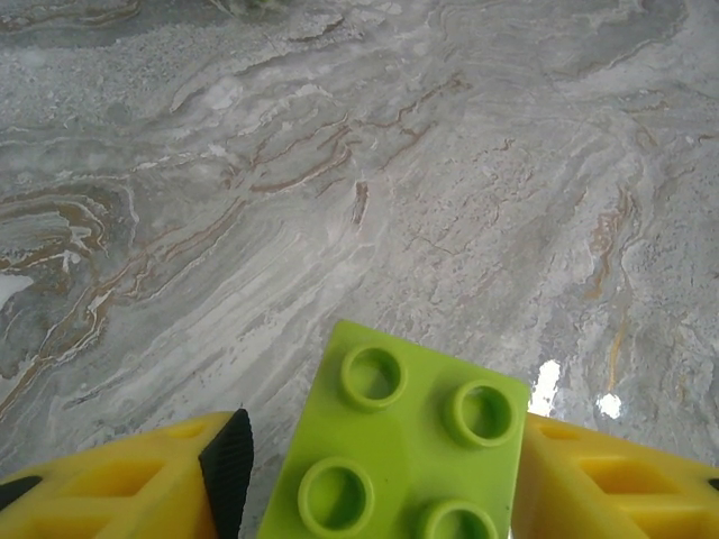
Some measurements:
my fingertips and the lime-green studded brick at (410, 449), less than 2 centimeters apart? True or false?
False
